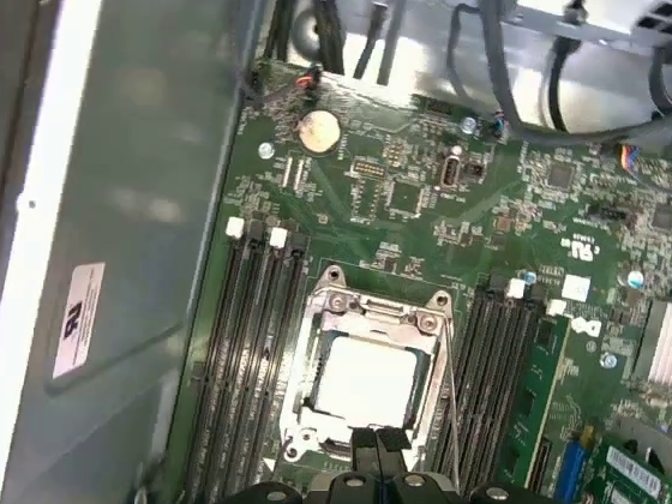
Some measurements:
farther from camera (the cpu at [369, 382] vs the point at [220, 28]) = the cpu at [369, 382]
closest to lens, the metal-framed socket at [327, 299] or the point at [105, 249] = the point at [105, 249]
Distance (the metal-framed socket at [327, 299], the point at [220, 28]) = 0.13 m
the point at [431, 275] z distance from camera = 0.24 m
